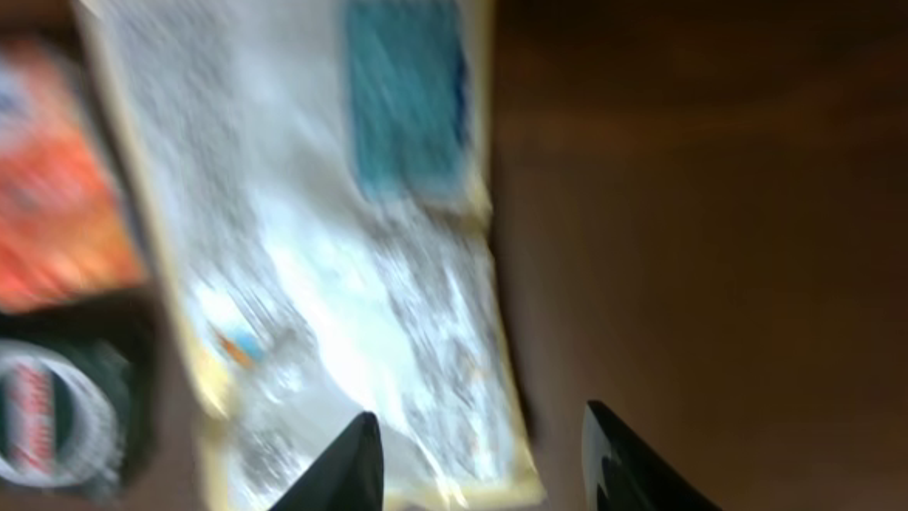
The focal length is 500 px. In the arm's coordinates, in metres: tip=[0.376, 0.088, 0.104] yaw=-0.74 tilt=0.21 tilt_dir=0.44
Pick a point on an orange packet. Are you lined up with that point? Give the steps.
Orange packet: at (61, 256)
Going straight down, the gripper lands at: (453, 321)
Offset right in the picture: about -0.127 m
Offset up in the picture: about 0.021 m
Picture right, in the arm's axes = (cos(yaw), sin(yaw)) = (cos(-0.74), sin(-0.74)) = (0.738, -0.674)
Picture up, in the arm's axes = (-sin(yaw), cos(yaw)) = (0.674, 0.738)
Move = offset right * picture right + offset up * picture up = -0.127 * (0.738, -0.674) + 0.021 * (0.674, 0.738) = (-0.080, 0.101) m
New position = tip + move = (0.376, 0.088) + (-0.080, 0.101) = (0.296, 0.189) m
Distance to move = sqrt((-0.080)^2 + 0.101^2) = 0.129 m
Lined up (within 0.02 m)? 0.129 >= 0.02, so no
